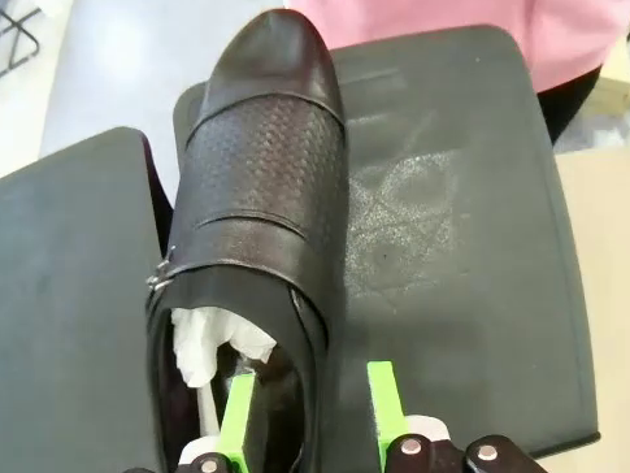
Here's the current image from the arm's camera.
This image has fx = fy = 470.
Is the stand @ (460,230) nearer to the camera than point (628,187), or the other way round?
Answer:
the stand @ (460,230)
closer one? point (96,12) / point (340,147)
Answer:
point (340,147)
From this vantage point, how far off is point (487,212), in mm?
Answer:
243mm
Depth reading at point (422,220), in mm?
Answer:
247mm
